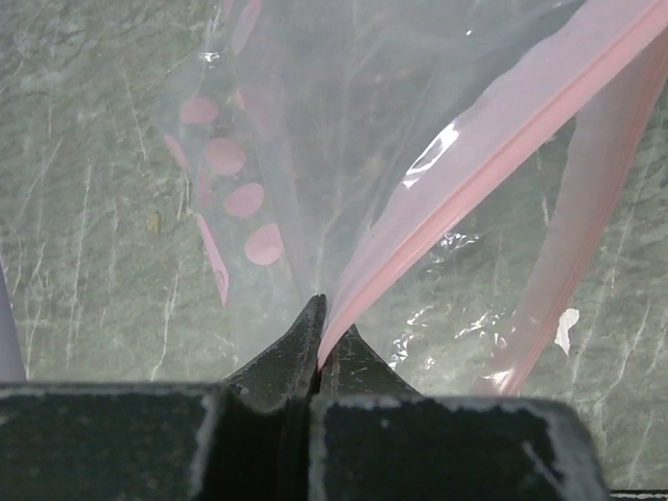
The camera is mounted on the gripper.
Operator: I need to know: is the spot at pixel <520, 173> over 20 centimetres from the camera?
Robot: Yes.
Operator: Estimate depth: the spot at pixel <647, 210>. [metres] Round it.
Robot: About 0.29 metres.
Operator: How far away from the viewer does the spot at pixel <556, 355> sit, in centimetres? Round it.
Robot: About 31 centimetres.
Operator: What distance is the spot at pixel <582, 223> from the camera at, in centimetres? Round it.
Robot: About 30 centimetres.
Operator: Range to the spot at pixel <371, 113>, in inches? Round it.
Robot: About 13 inches.
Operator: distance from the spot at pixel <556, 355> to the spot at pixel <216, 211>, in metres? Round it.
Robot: About 0.29 metres.
